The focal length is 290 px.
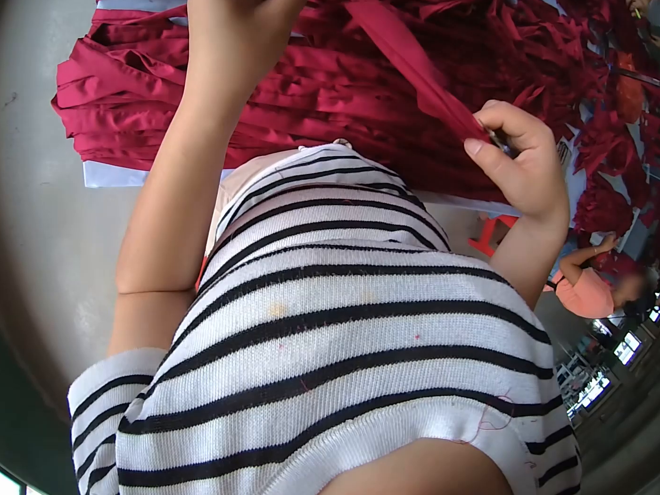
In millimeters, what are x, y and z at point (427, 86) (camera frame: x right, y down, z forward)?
(64, -105, 160)

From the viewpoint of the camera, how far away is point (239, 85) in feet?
0.453

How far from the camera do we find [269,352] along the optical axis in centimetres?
11.5

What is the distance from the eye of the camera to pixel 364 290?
0.445ft

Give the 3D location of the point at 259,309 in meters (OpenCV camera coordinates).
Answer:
(-0.032, 0.028, 0.125)

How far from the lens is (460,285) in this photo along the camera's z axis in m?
0.146

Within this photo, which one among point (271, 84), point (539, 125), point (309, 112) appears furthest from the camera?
point (309, 112)

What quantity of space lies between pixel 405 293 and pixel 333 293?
3.7 centimetres

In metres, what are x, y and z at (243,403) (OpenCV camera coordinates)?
(-0.036, 0.066, 0.105)

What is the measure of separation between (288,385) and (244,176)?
1.020 ft

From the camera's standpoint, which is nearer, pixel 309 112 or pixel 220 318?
pixel 220 318

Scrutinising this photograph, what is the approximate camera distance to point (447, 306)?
0.454 ft

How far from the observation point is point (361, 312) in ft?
0.422

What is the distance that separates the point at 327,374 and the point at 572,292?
1.513 metres

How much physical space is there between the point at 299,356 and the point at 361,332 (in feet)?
0.098

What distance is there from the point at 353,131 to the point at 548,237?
28.2 cm

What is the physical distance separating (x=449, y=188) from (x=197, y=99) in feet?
1.681

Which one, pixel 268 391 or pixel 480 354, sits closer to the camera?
pixel 268 391

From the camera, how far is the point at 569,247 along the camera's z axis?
3.776 ft

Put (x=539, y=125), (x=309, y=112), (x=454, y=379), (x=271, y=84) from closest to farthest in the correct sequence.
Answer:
(x=454, y=379) → (x=539, y=125) → (x=271, y=84) → (x=309, y=112)

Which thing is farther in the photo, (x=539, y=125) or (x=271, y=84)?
(x=271, y=84)

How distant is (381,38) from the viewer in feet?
0.485

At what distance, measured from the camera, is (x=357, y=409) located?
0.117 meters
